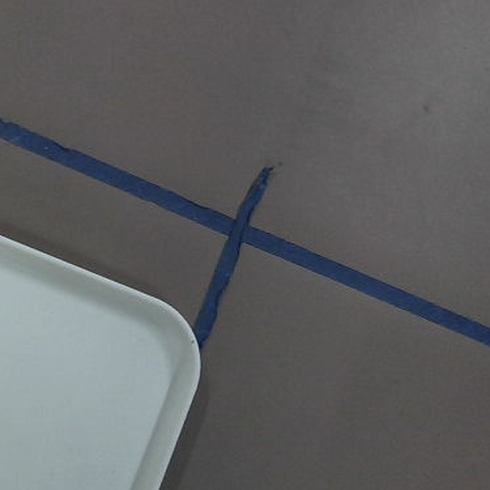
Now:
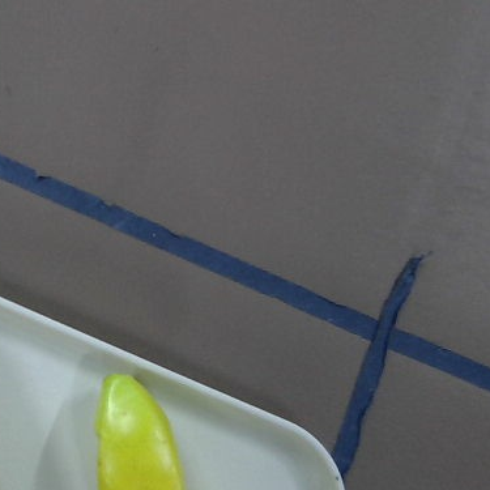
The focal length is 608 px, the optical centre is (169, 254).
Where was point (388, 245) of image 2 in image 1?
[245, 157]
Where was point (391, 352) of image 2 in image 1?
[244, 244]
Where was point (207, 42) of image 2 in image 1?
out of view
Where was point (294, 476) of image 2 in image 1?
[161, 343]
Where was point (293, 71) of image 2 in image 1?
[168, 7]
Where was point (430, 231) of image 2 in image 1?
[281, 146]
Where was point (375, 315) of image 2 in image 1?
[232, 215]
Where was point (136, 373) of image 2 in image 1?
[29, 261]
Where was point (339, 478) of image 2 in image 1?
[194, 342]
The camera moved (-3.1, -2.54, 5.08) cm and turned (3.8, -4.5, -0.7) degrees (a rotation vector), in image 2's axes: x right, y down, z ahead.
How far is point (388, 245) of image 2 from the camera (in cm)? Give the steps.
In image 1: (245, 157)
Lens distortion: small
Without the rotation = (245, 157) rotated by (-3.8, 4.5, 0.7) degrees = (294, 198)
Shift in x = 294 - 388 = -94 px
Pixels from centre = 294 - 169 = 125 px
Depth = (focal length * move right - pixels from centre * move ahead) / shift = (608 * (-3.1) - 125 * 5.08) / (-94) = (-1884.8 - 635) / (-94) = -2519.8 / (-94) = 26.8 cm
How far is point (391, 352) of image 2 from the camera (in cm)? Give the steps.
In image 1: (244, 244)
Lens distortion: small
Without the rotation = (244, 244) rotated by (-3.8, 4.5, 0.7) degrees = (293, 286)
Shift in x = 293 - 391 = -98 px
Pixels from centre = 293 - 169 = 124 px
Depth = (focal length * move right - pixels from centre * move ahead) / shift = (608 * (-3.1) - 124 * 5.08) / (-98) = (-1884.8 - 629.92) / (-98) = -2514.72 / (-98) = 25.7 cm
